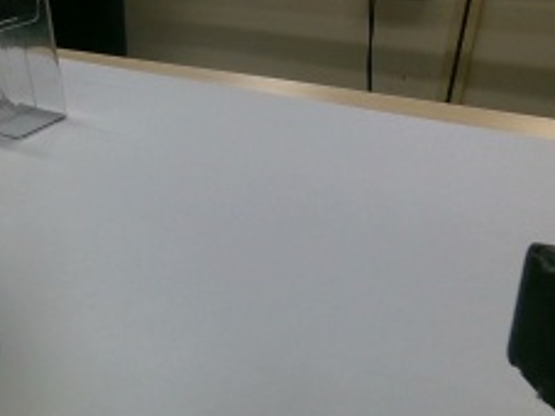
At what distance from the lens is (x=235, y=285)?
10.37 inches

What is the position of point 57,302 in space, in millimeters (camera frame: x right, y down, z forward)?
(-107, 46, 247)

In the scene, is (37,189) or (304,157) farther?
(304,157)

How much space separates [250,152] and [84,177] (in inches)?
4.74

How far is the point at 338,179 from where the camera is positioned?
0.358 m

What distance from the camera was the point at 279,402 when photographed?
205mm

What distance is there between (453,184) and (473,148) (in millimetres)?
63

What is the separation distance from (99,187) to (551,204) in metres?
0.278

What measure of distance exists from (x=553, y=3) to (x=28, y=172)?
4.554 feet

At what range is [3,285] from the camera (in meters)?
0.255

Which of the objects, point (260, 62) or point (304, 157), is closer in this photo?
point (304, 157)

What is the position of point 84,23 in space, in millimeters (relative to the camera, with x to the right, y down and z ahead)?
(-496, -476, 1322)

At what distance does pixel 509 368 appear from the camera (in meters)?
0.226

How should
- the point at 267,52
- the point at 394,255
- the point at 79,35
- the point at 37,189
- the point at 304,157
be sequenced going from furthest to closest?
the point at 267,52, the point at 79,35, the point at 304,157, the point at 37,189, the point at 394,255

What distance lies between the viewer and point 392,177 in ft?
1.195

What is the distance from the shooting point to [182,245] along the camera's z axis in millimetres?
290

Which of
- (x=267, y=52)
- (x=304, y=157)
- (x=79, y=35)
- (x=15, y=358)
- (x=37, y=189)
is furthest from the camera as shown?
(x=267, y=52)

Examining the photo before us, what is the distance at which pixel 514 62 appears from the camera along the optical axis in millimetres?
1463

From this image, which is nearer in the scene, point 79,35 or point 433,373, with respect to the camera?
point 433,373

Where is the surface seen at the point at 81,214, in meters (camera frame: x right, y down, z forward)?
(-0.120, 0.004, 0.314)

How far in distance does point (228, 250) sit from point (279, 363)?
82 millimetres

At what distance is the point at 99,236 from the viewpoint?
0.295 meters

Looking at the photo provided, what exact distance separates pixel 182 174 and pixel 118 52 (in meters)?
1.252
